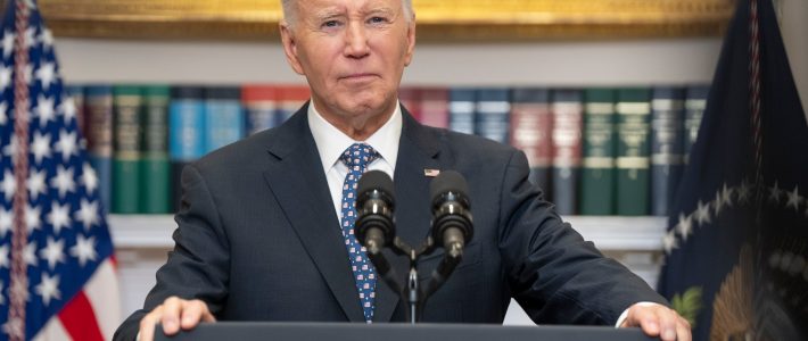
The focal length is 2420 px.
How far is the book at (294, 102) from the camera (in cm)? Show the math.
Edges: (282, 85), (282, 122)
Real size ≈ 11.8 cm
Size in pixels = 122 - 85 = 37 px
Distance = focal length * real size / size in pixels = 2420 * 11.8 / 37 = 771.8 cm
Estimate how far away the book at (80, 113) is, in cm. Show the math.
Edges: (65, 85), (83, 135)
Real size ≈ 17.0 cm
Size in pixels = sqrt((83 - 65)^2 + (135 - 85)^2) = 53 px
Distance = focal length * real size / size in pixels = 2420 * 17.0 / 53 = 776.2 cm
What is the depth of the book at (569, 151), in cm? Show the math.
Edges: (567, 89), (567, 214)
Real size ≈ 39.5 cm
Size in pixels = 214 - 89 = 125 px
Distance = focal length * real size / size in pixels = 2420 * 39.5 / 125 = 764.7 cm
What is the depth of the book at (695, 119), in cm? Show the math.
Edges: (703, 84), (685, 164)
Real size ≈ 25.5 cm
Size in pixels = sqrt((703 - 685)^2 + (164 - 84)^2) = 82 px
Distance = focal length * real size / size in pixels = 2420 * 25.5 / 82 = 752.6 cm
